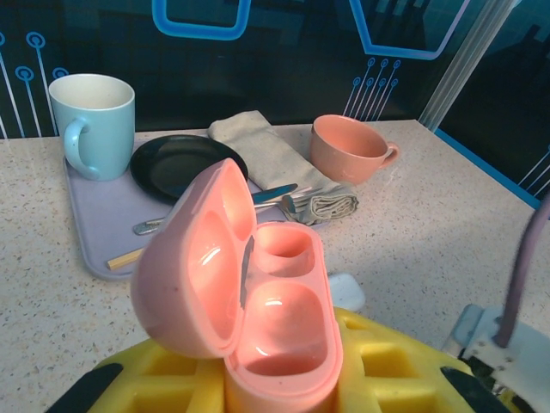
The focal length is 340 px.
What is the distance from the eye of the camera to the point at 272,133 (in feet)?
1.72

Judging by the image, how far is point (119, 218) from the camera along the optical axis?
0.37 meters

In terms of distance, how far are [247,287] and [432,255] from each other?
0.45m

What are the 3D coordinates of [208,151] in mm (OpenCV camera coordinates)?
(-95, -77, 479)

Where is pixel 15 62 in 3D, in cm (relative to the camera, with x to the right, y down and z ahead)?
(-30.1, -16.6, 38.3)

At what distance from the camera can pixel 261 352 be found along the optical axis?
0.07m

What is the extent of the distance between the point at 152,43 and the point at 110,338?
1.193 ft

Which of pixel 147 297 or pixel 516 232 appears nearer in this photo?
pixel 147 297

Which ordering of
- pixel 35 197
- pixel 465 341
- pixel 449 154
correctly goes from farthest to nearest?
pixel 449 154, pixel 35 197, pixel 465 341

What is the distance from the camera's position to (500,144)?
723 mm

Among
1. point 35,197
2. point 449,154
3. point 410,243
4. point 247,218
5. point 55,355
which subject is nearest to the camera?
point 247,218

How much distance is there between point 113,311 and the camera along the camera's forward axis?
0.978ft

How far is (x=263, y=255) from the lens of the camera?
0.300ft

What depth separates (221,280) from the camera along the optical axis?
6.9 centimetres

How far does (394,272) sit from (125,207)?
0.33 metres

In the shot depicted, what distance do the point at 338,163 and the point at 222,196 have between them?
402 mm

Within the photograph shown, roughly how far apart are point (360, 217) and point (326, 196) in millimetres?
94

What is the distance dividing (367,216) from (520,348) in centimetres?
29.3

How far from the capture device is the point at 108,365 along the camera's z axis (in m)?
0.07

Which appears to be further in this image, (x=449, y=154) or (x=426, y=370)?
(x=449, y=154)

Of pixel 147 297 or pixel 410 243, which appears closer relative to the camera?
pixel 147 297

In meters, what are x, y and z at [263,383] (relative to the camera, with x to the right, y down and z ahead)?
(-0.002, 0.031, 0.058)

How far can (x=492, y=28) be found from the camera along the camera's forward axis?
0.68m
